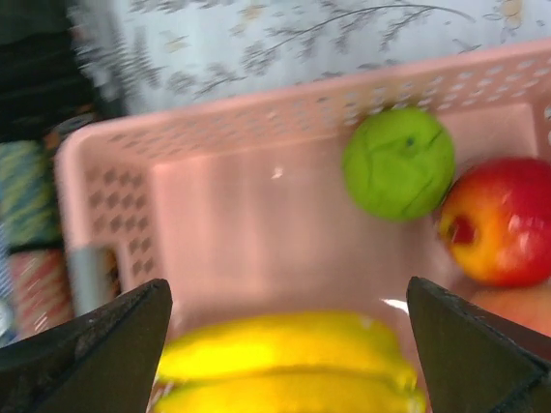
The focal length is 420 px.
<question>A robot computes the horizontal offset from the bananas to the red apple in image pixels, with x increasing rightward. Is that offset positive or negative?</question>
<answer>positive</answer>
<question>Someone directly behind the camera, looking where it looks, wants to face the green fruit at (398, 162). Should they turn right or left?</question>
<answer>right</answer>
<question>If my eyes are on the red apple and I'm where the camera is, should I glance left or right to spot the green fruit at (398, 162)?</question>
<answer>left</answer>
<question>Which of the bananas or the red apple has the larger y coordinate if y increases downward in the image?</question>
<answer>the bananas</answer>
